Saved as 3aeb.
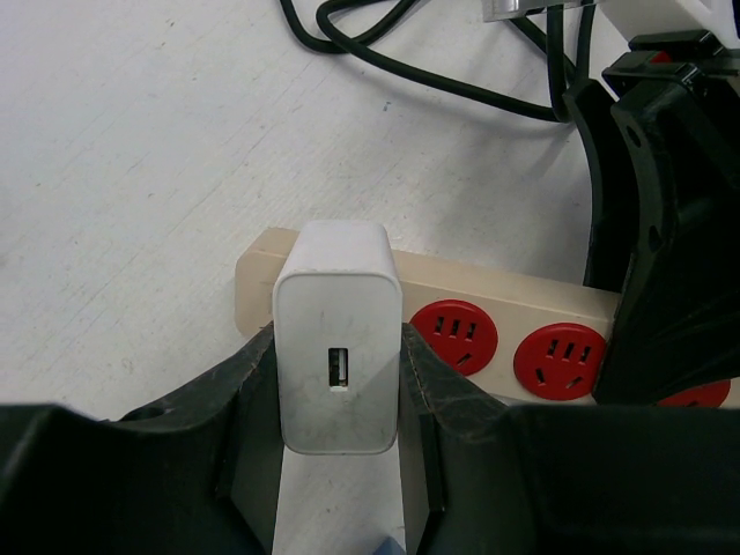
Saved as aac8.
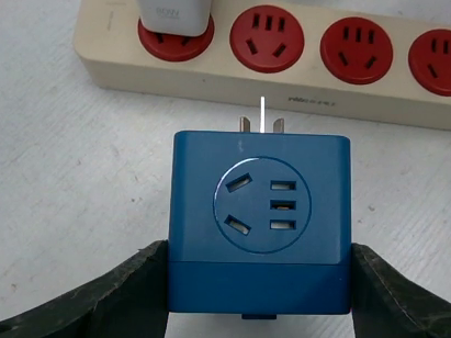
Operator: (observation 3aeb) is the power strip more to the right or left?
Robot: Right
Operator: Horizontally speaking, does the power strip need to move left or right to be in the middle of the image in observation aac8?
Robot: Left
